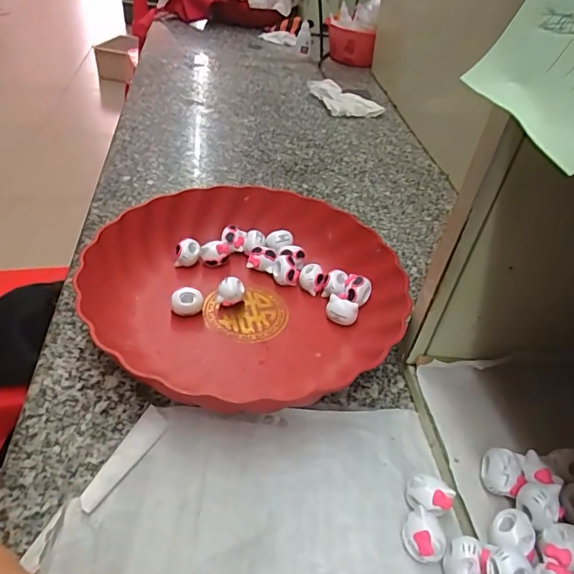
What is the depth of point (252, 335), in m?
0.355
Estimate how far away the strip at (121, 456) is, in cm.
27.6
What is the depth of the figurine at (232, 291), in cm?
38.5
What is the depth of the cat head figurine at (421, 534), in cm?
25.1
